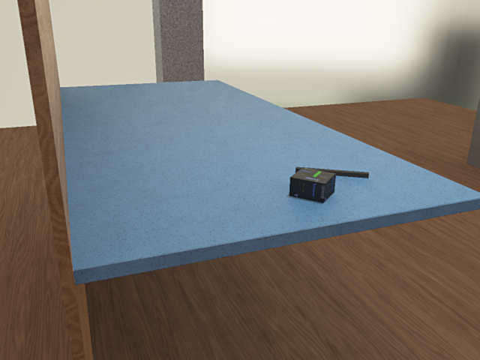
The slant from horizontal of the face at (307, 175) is 0°.
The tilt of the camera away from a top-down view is 69°.
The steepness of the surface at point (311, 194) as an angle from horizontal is 90°.
